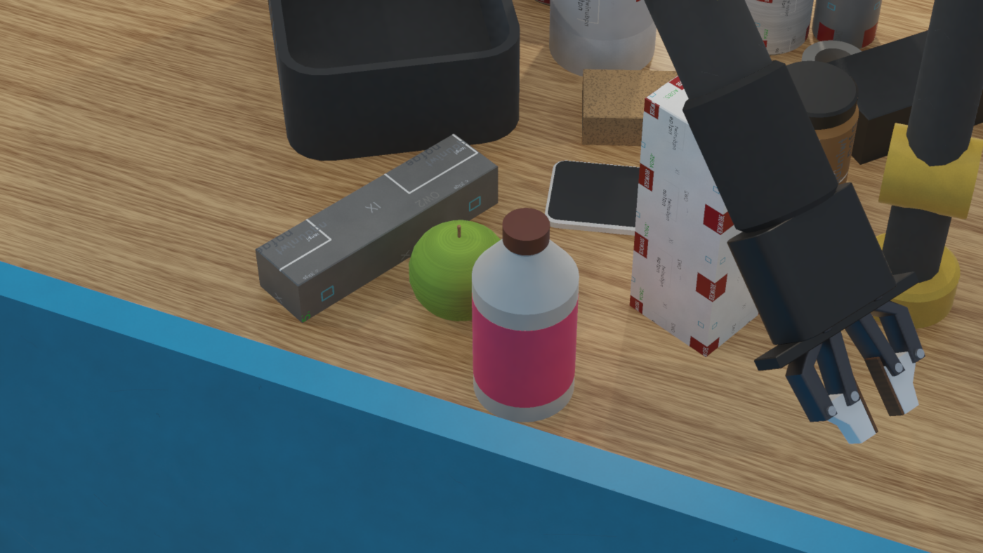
the bottle at pixel x=524, y=321 observed depth = 3.8 ft
the spot at pixel x=464, y=269 observed depth = 4.1 ft
the box at pixel x=375, y=227 observed depth = 4.3 ft
the spot at pixel x=388, y=111 observed depth = 4.6 ft
